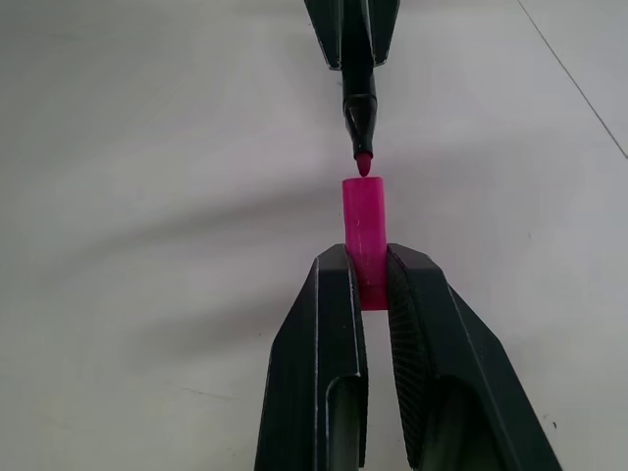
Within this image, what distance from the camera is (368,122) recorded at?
11.5 centimetres

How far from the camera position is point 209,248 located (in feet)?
0.515

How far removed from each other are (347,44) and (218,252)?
3.56 inches

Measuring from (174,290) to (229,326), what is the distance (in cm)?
2.5

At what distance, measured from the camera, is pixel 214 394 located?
134 mm

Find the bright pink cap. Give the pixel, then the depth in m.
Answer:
(364, 231), 0.095 m

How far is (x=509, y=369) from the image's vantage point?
6.2 cm

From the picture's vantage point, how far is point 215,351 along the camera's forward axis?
141 mm

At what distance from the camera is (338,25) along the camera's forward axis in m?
0.117

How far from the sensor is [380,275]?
0.305ft

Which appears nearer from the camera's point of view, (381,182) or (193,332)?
(381,182)

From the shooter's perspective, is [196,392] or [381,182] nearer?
[381,182]

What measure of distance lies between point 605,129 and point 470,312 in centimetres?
24.6

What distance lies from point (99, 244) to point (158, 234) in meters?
0.022

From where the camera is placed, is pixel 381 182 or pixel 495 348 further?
pixel 381 182

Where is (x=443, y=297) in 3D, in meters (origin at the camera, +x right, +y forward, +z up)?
(0.024, 0.069, -0.011)

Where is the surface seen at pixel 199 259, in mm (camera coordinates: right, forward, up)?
(-44, 154, -10)

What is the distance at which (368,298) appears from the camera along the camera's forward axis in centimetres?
9.2
